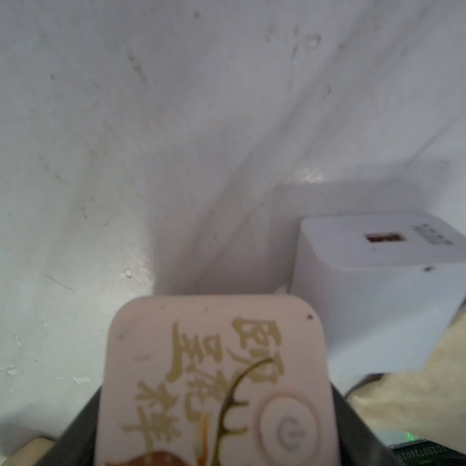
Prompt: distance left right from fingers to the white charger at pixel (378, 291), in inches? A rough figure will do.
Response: For the white charger at pixel (378, 291): 2 in to the right.

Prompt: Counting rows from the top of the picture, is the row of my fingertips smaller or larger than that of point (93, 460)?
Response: The row number is smaller for the fingertips.

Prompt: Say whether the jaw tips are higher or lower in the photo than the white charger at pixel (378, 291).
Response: In the photo, the jaw tips appear lower than the white charger at pixel (378, 291).

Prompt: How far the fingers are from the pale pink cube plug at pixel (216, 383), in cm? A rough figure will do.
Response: Close to 4 cm.

